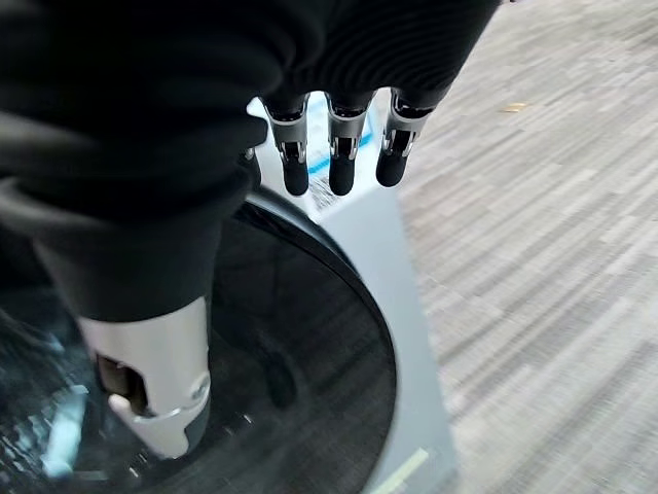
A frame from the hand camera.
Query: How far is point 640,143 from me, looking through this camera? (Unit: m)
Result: Approximately 1.002 metres.
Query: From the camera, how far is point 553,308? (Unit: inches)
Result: Approximately 26.6 inches.
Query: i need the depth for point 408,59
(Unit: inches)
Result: Approximately 3.0 inches.
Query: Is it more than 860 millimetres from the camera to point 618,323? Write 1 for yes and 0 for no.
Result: 0
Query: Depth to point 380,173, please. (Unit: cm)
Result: Approximately 17.0 centimetres.
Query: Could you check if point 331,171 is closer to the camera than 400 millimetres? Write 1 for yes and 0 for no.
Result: 1
